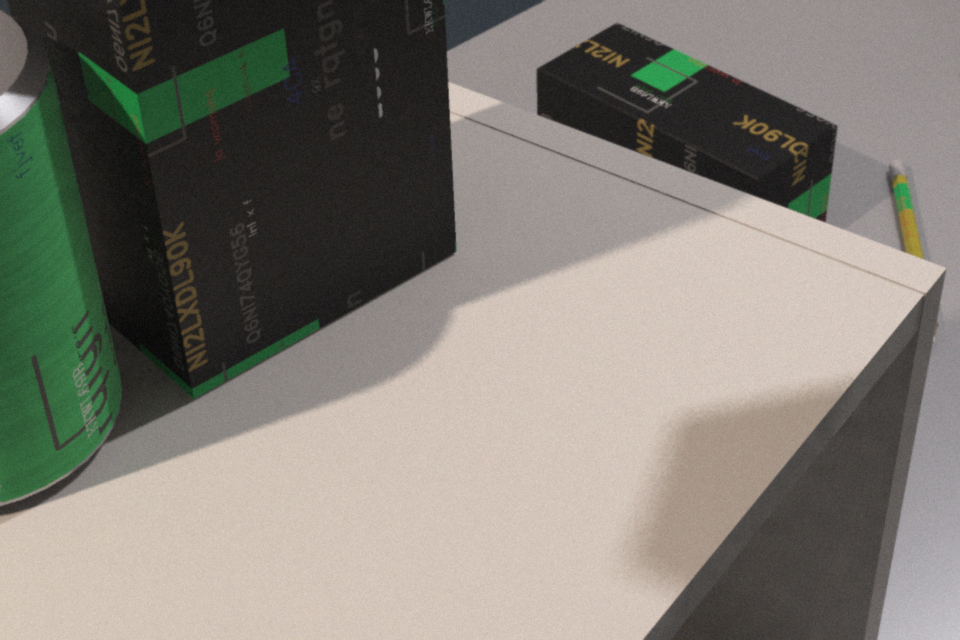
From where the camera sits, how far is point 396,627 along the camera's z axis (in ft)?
1.321

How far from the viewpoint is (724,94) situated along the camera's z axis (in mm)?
835

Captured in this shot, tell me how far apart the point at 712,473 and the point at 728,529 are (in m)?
0.019

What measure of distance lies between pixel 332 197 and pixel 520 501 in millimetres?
97

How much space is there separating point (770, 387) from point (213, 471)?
0.148m

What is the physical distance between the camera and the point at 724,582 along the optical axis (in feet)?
2.019

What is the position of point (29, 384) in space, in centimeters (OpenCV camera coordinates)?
(-10.8, 1.5, 41.4)

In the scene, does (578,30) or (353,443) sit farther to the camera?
(578,30)

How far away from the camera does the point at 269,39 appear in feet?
1.376

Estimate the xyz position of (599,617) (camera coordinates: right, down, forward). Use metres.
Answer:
(0.028, 0.069, 0.403)

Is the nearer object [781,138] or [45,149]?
[45,149]

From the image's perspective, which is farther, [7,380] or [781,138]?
[781,138]

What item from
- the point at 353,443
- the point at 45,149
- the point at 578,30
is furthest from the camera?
the point at 578,30

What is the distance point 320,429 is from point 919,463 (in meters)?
0.354

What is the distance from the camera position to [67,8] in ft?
1.340

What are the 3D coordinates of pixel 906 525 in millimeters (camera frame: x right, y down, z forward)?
(172, 83, 698)

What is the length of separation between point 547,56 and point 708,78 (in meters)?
0.152

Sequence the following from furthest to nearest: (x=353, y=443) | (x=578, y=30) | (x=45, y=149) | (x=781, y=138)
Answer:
(x=578, y=30) > (x=781, y=138) > (x=353, y=443) > (x=45, y=149)

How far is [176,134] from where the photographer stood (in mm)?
414

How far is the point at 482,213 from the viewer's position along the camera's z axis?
0.523 m

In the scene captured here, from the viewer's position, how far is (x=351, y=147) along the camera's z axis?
1.499ft

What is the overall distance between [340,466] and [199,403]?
4.6 centimetres

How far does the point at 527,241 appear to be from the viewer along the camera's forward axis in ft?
1.680
